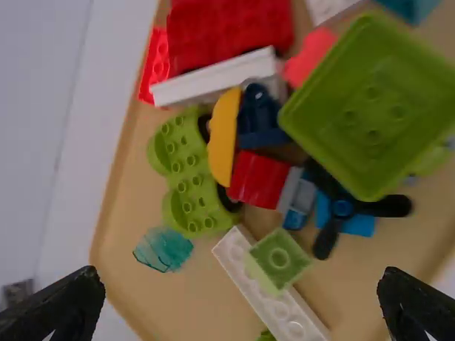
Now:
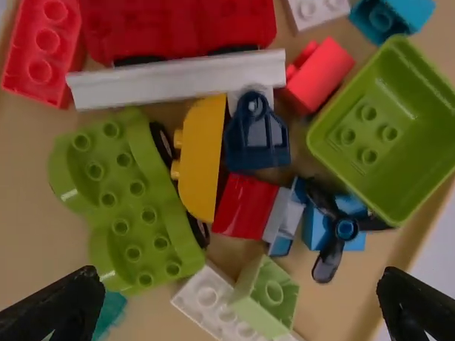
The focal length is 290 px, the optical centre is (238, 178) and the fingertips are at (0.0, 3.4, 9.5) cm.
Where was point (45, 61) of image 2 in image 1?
[156, 80]
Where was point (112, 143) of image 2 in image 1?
[179, 129]
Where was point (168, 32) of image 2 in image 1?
[211, 46]
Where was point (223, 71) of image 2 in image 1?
[233, 70]
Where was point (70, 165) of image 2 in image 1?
[156, 143]
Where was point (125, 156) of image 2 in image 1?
[184, 138]
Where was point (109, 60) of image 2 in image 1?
[176, 72]
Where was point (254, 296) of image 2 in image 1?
[254, 254]
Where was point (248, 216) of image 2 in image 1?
[258, 187]
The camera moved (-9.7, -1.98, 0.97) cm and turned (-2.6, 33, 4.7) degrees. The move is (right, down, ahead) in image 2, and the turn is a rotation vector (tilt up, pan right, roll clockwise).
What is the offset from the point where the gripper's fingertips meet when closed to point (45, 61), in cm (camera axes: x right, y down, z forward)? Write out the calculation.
Same point in image 1: (156, 80)
Lens distortion: small
With the camera's turn undone = (156, 80) rotated by (2.6, -33, -4.7) degrees = (-114, 33)
Parallax in x = -114 - 45 = -159 px
Pixels from centre = -114 - 238 = -352 px
Depth = (focal length · move right - pixels from centre · move ahead) / parallax = (290 · (-9.7) - (-352) · 0.97) / (-159) = (-2813 - (-341.44)) / (-159) = -2471.56 / (-159) = 15.5 cm
Right of the camera ≈ -10.4 cm
Down from the camera ≈ -6.4 cm
Offset = (right, down, depth) - fingertips = (-10.4, -6.4, 15.5) - (0.0, 3.4, 9.5) = (-10.4, -9.8, 6.0) cm
Would closing now pinch that exact spot? no
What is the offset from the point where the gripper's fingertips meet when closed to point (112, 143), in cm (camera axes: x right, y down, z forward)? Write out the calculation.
Same point in image 1: (179, 129)
Lens distortion: small
With the camera's turn undone = (179, 129) rotated by (2.6, -33, -4.7) degrees = (-56, 109)
Parallax in x = -56 - 112 = -168 px
Pixels from centre = -56 - 238 = -294 px
Depth = (focal length · move right - pixels from centre · move ahead) / parallax = (290 · (-9.7) - (-294) · 0.97) / (-168) = (-2813 - (-285.18)) / (-168) = -2527.82 / (-168) = 15.0 cm
Right of the camera = (x - centre x) · depth / focal length = (112 - 238) · 15.0 / 290 = -6.5 cm
Down from the camera = (y - centre y) · depth / focal length = (143 - 178) · 15.0 / 290 = -1.8 cm
Offset = (right, down, depth) - fingertips = (-6.5, -1.8, 15.0) - (0.0, 3.4, 9.5) = (-6.5, -5.2, 5.5) cm
Would closing now pinch that exact spot? no
